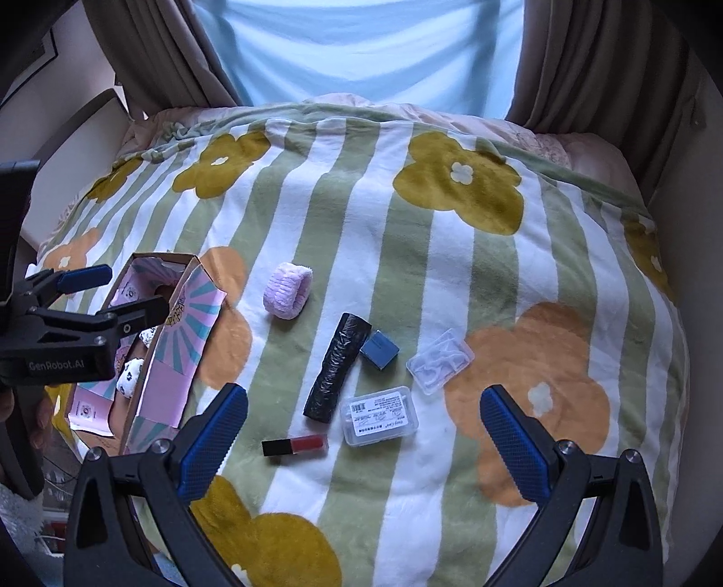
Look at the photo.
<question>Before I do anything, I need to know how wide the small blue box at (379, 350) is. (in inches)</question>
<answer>Around 1.6 in.</answer>
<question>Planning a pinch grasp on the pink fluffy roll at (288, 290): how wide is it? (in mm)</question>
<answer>Around 63 mm.</answer>
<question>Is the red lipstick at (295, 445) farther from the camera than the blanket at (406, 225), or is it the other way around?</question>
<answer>The blanket.</answer>
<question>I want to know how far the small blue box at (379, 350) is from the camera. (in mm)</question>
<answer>Around 340 mm.</answer>
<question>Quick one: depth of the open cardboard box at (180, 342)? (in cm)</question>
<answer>Around 32.3 cm.</answer>
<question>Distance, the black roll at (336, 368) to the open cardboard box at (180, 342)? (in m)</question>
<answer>Around 0.224 m.</answer>
